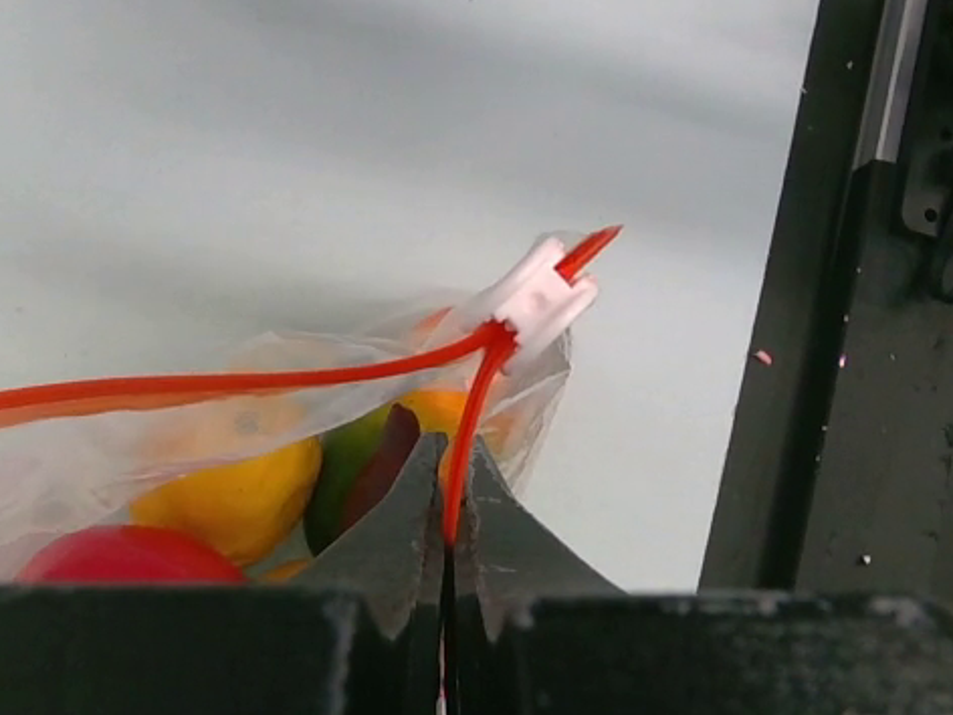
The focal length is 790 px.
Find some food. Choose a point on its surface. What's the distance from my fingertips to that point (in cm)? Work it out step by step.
Where the fingertips would meet: pixel (445, 442), depth ≈ 14.9 cm
Food: pixel (239, 507), depth ≈ 26.4 cm
Ahead = object depth - fingertip depth = 26.4 - 14.9 = 11.5 cm
Right of the fingertips ≈ -7.1 cm
Down from the fingertips ≈ 3.6 cm
Distance = sqrt(ahead^2 + right^2 + down^2) = sqrt(11.5^2 + (-7.1)^2 + 3.6^2) = 14.0 cm
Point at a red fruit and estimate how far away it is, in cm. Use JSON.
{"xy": [99, 554], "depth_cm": 23.5}
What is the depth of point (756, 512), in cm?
36.4
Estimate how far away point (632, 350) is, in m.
0.359
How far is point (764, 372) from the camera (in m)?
0.372
